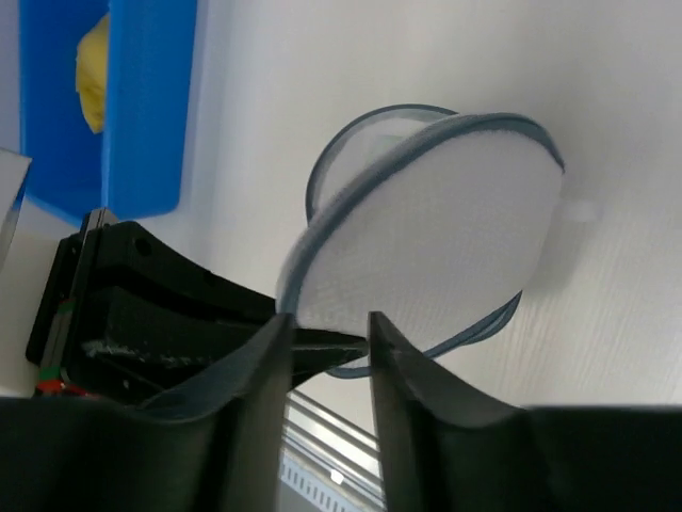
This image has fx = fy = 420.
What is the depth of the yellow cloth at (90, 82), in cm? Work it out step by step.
Physical size ≈ 15.6 cm
Opposite edges: (88, 124), (93, 27)
Apparent size = √((93 - 88)² + (124 - 27)²) = 97 px
Depth = focal length × physical size / apparent size = 420 × 15.6 / 97 = 67.5 cm
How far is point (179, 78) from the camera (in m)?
0.590
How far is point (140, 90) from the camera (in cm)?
54.1
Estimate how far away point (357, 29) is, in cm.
43.5
